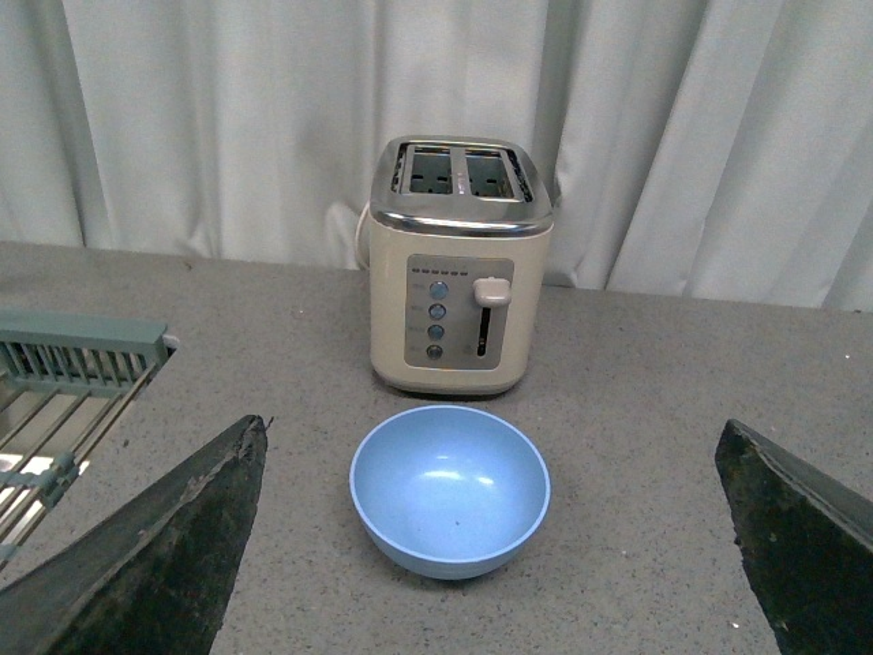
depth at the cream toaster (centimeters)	41.9
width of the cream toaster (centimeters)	14.3
